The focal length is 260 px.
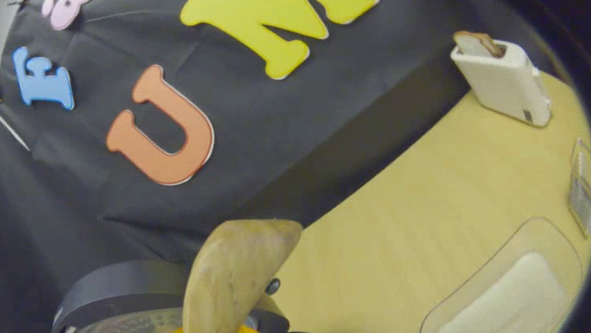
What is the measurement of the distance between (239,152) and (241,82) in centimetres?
20.6

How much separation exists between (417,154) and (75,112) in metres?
0.987

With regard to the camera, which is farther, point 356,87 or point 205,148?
point 205,148

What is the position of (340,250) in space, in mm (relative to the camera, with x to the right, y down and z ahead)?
(113, 210, 582)

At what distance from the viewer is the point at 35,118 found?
1.947 feet

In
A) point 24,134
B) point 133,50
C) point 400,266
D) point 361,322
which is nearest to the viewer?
point 361,322

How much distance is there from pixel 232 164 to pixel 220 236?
0.625 m

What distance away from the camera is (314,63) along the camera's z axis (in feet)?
1.816

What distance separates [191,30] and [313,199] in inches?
23.20

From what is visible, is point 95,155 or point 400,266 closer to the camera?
point 400,266

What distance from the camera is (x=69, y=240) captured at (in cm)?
56.9

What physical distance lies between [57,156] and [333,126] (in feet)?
2.950

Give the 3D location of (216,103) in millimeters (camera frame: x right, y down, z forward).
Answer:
(-178, -179, 609)

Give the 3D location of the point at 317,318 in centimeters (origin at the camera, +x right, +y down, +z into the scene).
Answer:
(6.7, 33.4, 45.4)

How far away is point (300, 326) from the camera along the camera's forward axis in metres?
0.458

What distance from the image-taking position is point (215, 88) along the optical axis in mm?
590

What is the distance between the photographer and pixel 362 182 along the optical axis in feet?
2.381

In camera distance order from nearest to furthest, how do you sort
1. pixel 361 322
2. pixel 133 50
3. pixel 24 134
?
pixel 361 322, pixel 133 50, pixel 24 134

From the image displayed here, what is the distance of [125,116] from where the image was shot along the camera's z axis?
0.619 metres

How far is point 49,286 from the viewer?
1.572ft

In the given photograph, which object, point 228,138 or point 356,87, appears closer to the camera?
point 356,87

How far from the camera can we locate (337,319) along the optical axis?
420mm

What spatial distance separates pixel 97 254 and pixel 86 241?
0.205ft
